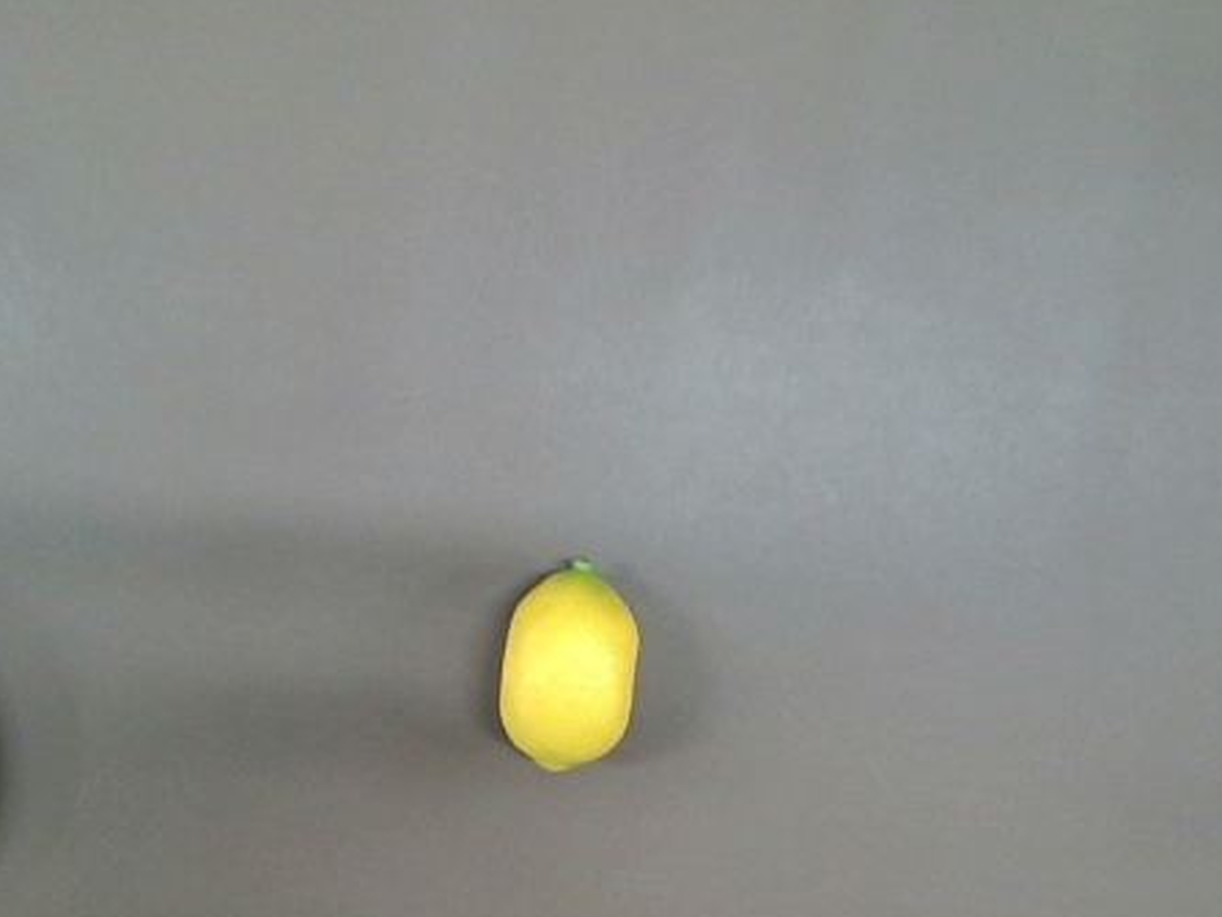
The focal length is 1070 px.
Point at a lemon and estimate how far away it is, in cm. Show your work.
Position in the image: (575, 632)
Endpoints: (558, 770), (581, 558)
Size in pixels = sqrt((581 - 558)^2 + (770 - 558)^2) = 213 px
True size ≈ 9.5 cm
Depth = focal length * true size / size in pixels = 1070 * 9.5 / 213 = 47.7 cm
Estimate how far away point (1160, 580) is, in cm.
50.9
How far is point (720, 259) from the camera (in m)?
0.487
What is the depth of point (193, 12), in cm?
46.9
